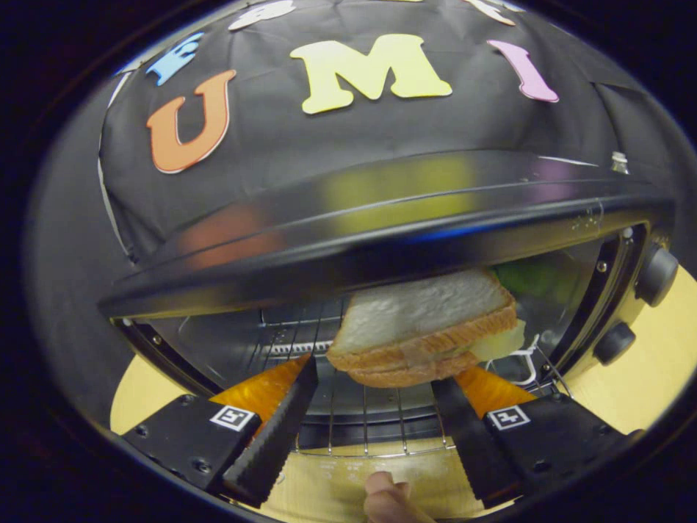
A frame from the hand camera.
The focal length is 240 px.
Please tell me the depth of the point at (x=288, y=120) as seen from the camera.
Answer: 417 mm
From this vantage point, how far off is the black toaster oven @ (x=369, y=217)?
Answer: 60 mm
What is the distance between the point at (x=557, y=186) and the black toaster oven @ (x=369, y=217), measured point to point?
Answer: 69 mm
